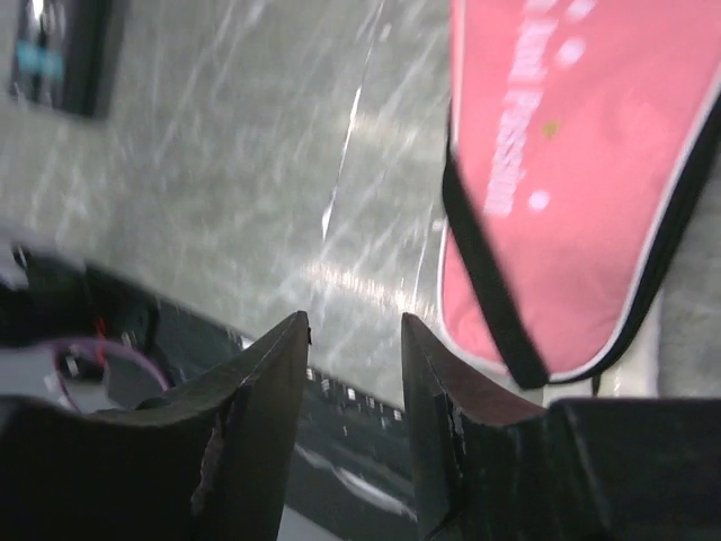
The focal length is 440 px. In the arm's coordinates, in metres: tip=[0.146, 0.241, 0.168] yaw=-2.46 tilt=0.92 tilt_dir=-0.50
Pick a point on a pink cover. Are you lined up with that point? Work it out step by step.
Pink cover: pixel (584, 98)
Where the gripper would land, going straight down: (457, 291)
Gap right in the picture ≈ 0.066 m
Gap up in the picture ≈ 0.102 m
Picture right, in the arm's axes = (cos(yaw), sin(yaw)) = (cos(-2.46), sin(-2.46)) = (-0.777, -0.630)
Picture up, in the arm's axes = (-sin(yaw), cos(yaw)) = (0.630, -0.777)
Move = gap right × picture right + gap up × picture up = 0.066 × (-0.777, -0.630) + 0.102 × (0.630, -0.777) = (0.013, -0.121) m
New position = tip + move = (0.146, 0.241) + (0.013, -0.121) = (0.159, 0.120) m
Length of the move = √(0.013² + (-0.121)²) = 0.122 m
Lined up (within 0.02 m)? 0.122 ≥ 0.02, so no
